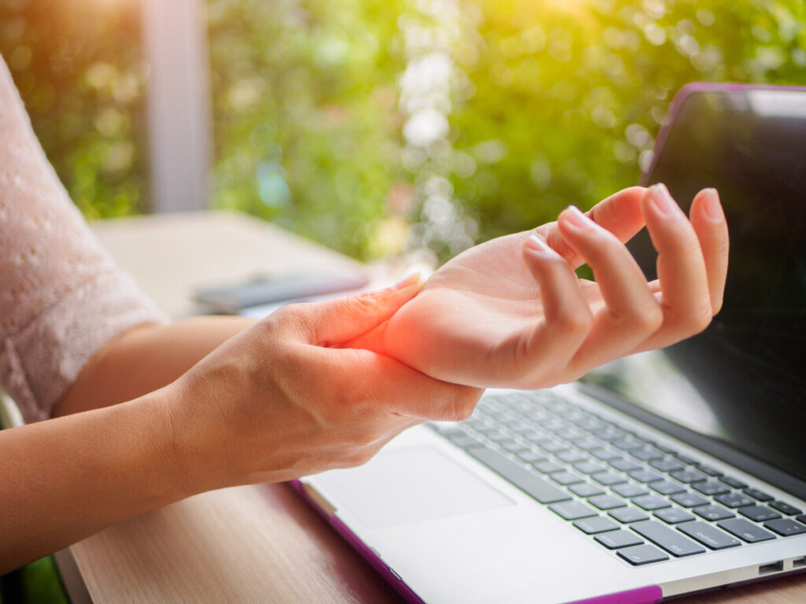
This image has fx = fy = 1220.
Actual length of the laptop trackpad, please. Measure in metres. Number only.

0.12

What distance separates the keyboard key located at [519, 476] from the camera in metres? Number only.

0.71

